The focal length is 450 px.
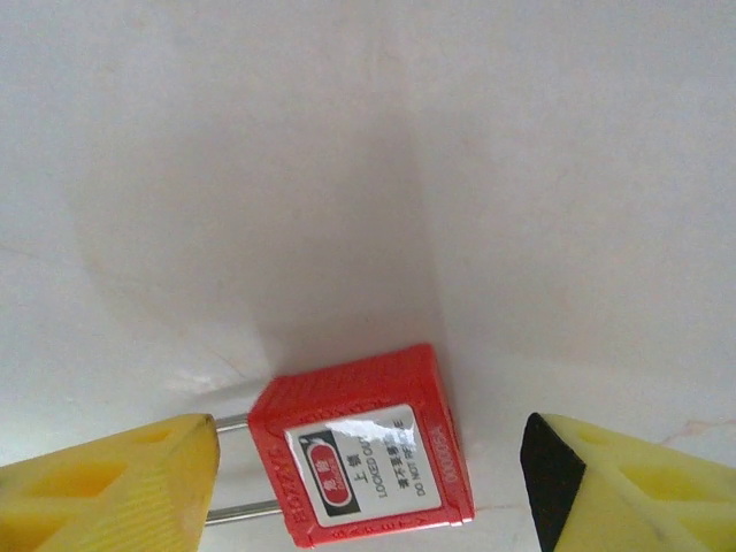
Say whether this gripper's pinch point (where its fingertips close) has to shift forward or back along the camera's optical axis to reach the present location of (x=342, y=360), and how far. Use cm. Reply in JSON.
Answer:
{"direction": "forward", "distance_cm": 2.7}

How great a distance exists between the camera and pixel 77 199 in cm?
11.8

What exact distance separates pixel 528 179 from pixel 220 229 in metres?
0.077

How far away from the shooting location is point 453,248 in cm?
11.0

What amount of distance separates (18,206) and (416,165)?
0.107m

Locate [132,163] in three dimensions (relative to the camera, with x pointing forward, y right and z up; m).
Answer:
(0.114, -0.059, 0.029)

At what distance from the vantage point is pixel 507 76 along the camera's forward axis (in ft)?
0.327

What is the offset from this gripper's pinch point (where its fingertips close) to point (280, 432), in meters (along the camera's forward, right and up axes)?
(0.011, -0.021, -0.003)

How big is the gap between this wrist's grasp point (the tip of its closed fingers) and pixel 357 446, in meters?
0.012

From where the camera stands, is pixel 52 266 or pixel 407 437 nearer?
pixel 407 437

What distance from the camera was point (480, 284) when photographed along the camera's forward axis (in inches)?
4.39

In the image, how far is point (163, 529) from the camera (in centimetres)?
7.2

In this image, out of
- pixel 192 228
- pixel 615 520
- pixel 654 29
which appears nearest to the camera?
pixel 615 520

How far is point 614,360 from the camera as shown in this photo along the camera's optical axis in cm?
11.2

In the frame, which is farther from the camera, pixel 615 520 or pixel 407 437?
pixel 407 437

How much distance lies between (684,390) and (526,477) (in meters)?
0.052

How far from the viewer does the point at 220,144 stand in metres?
0.110

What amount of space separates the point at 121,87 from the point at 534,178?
0.334ft

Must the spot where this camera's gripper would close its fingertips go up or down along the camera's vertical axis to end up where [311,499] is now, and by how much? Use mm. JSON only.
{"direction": "down", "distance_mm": 21}

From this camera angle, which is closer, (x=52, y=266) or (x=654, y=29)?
(x=654, y=29)

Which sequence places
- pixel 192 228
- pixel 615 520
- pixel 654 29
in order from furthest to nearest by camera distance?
pixel 192 228 → pixel 654 29 → pixel 615 520

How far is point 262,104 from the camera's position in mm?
107

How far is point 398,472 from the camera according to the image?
0.105 m

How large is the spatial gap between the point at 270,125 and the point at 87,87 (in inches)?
1.86

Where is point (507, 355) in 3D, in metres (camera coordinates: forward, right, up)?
(0.115, 0.036, -0.020)

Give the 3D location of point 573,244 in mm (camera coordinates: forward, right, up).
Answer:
(107, 49, 8)

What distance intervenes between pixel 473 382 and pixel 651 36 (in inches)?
3.47
